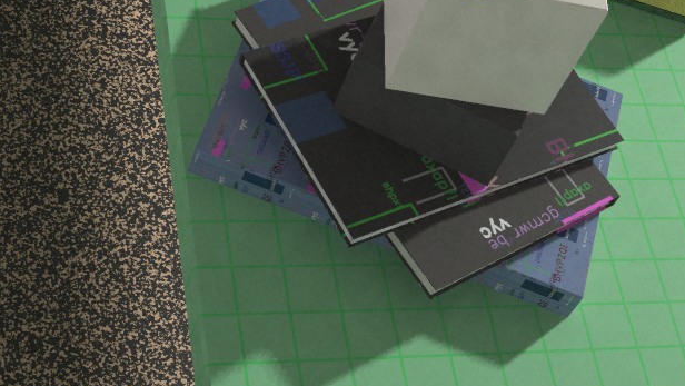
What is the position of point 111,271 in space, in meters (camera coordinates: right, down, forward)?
(-0.243, 0.083, 1.497)

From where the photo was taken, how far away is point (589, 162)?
0.81m

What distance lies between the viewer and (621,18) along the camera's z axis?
932 millimetres

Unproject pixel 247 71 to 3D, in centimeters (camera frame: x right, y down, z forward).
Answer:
(-5.3, -6.7, 78.3)

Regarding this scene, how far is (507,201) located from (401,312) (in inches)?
3.37

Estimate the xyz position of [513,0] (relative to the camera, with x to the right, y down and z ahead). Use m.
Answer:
(0.081, -0.091, 0.669)

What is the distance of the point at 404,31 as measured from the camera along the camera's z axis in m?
0.70

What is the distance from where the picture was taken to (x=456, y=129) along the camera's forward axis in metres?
0.75

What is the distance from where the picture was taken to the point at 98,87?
1.62 meters

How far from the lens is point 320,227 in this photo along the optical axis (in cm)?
78.1

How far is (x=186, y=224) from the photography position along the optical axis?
0.77 metres

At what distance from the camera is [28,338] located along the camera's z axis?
1433 mm

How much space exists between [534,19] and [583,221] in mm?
163

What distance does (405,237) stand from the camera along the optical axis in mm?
751

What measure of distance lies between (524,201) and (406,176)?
72 mm
